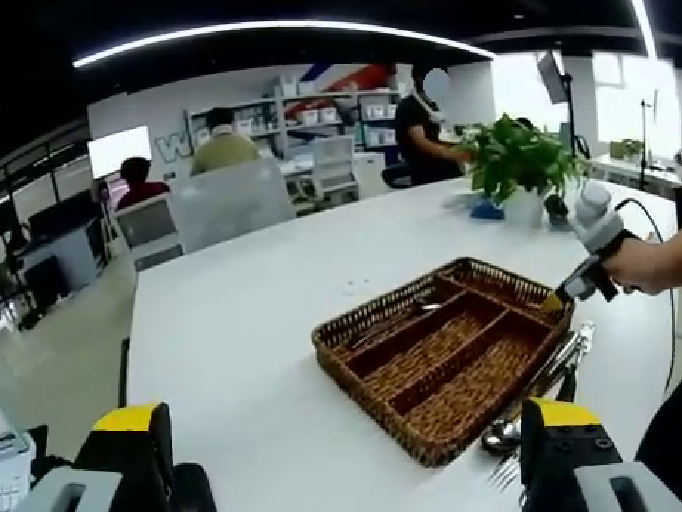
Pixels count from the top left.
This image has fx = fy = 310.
How much greater is the camera distance to the potted plant located at [515, 159] than to the white table located at [261, 310]?
Answer: 14.1 cm
From this vantage point, how far off is the point at [416, 341]?
Answer: 43.7 cm
In terms of depth, which comes first from the camera: the point at [419, 299] or the point at [497, 185]?
Answer: the point at [419, 299]
distance from camera to the point at [215, 385]?
Answer: 39.9 cm
Guess how far the point at [191, 92] is from the lens.
Answer: 396.9 cm
How far away does the point at [321, 34] sit from the point where this was shot?
Answer: 395.7 cm
What distance is there between the white table located at [261, 310] and the potted plant located at [515, 159]?
Answer: 74.8 cm
I want to know how far the point at [182, 95] is from the camera.
Answer: 391.9 cm
